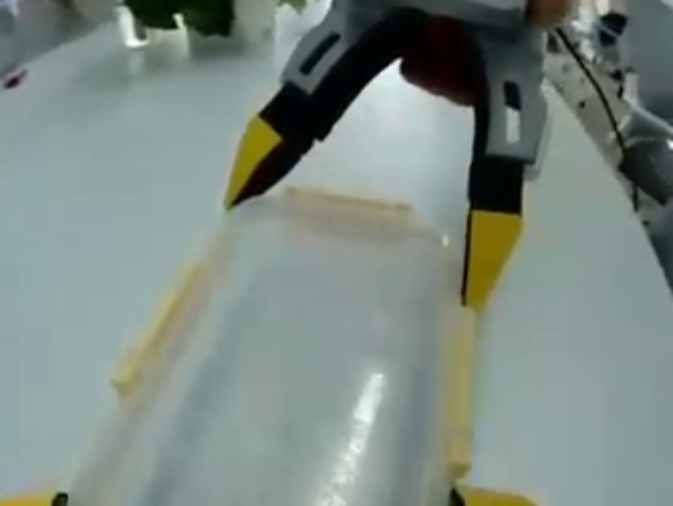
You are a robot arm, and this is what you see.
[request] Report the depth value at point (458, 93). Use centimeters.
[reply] ~19.8 cm
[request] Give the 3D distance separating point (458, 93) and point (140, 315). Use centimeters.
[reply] ~21.6 cm
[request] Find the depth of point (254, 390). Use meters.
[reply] ~0.177 m
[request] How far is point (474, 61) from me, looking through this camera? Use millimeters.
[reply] ~169 mm
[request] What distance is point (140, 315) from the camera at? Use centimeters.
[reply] ~23.4 cm
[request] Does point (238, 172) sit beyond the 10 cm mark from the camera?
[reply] yes
